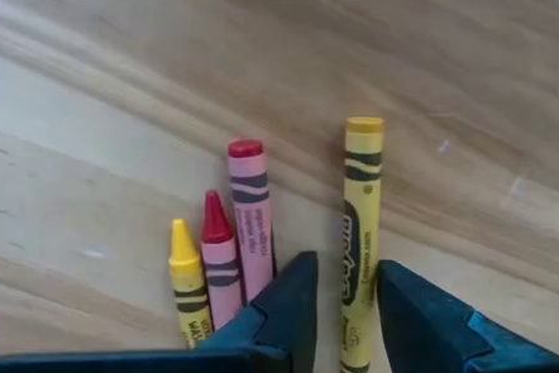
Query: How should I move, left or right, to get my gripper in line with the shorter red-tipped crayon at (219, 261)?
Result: left
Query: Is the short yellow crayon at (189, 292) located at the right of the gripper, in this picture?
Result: No
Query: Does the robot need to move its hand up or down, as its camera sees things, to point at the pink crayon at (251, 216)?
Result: up
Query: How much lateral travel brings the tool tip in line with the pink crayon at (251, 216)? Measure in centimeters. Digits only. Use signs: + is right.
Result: -2.6
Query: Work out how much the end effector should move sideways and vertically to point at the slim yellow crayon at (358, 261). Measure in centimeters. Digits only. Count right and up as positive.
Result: (0.0, 0.6)
